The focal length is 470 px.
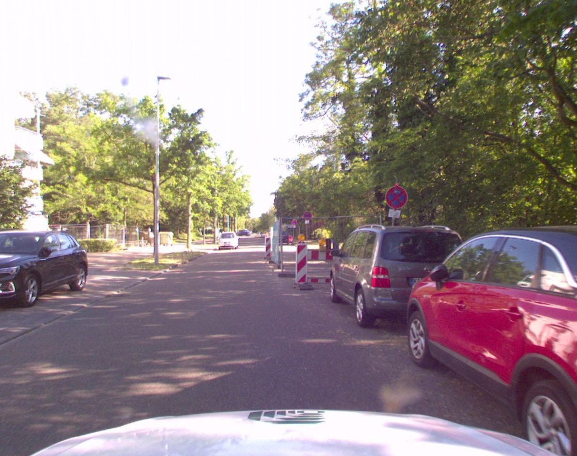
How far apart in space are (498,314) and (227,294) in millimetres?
8678

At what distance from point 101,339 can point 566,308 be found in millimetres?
6070

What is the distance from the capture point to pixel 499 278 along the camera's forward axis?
3.64 meters

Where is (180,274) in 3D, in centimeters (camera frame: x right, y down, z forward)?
(-420, 176, 1817)

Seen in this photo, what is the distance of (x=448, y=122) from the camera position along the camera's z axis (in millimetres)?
11803

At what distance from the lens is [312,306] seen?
951 centimetres

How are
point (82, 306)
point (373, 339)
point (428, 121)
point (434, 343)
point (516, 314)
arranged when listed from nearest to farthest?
point (516, 314), point (434, 343), point (373, 339), point (82, 306), point (428, 121)

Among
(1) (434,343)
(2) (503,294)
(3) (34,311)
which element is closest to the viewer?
(2) (503,294)

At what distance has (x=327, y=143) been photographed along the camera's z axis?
2707 cm

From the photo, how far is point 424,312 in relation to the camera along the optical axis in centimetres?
511

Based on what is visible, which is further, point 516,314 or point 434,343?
point 434,343

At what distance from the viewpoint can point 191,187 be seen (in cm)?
3472

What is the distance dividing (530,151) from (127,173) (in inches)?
713

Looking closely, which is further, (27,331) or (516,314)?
(27,331)

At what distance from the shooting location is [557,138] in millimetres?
11454

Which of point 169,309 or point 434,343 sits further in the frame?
point 169,309

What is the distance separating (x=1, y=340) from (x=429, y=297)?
6.16m

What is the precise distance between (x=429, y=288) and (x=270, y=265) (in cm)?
1642

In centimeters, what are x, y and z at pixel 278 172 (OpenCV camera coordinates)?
(-67, -339, 2922)

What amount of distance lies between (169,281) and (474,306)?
12.9m

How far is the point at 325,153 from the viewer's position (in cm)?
3030

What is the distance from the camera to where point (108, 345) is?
661cm

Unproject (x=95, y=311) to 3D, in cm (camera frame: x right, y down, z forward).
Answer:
(-396, 168, 957)
